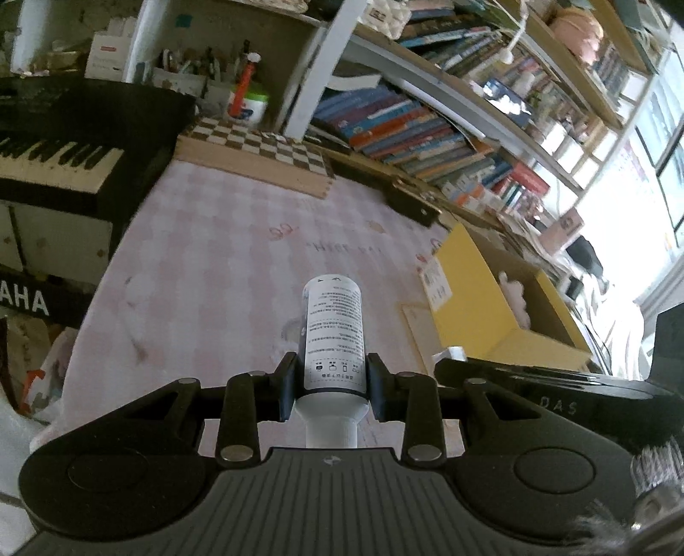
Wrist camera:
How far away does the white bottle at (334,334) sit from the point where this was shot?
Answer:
14.0 centimeters
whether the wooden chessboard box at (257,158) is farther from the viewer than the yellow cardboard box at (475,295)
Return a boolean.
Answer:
true
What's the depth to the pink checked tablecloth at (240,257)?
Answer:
37.3 centimeters
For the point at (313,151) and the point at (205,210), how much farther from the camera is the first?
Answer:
20.0 centimeters
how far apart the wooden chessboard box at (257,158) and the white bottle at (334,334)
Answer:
44.1 centimeters
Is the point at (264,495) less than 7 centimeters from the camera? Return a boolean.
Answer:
true
